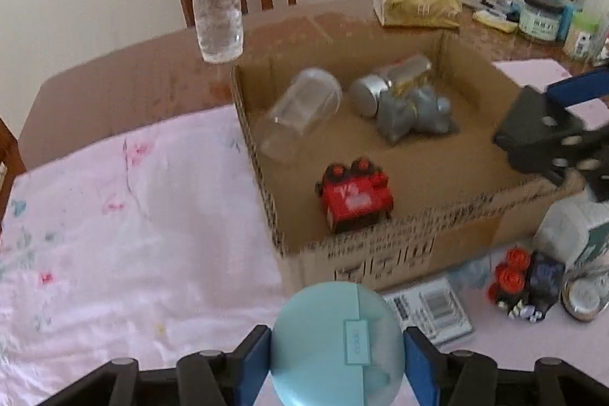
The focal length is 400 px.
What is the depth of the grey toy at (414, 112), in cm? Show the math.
Actual span ≈ 7.0 cm
Opposite edges: (376, 120), (450, 105)
Span in pixels = √((450 - 376)² + (120 - 105)²) = 76 px
Distance = focal length · actual span / span in pixels = 400 · 7.0 / 76 = 36.8 cm
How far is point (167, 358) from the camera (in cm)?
25.0
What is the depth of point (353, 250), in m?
0.23
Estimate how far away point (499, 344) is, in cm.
26.1
